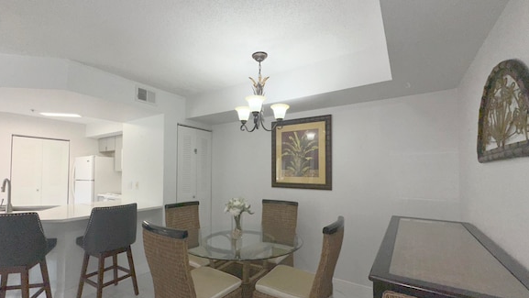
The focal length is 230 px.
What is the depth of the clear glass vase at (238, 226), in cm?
234.8
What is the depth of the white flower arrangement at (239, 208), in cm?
226.8
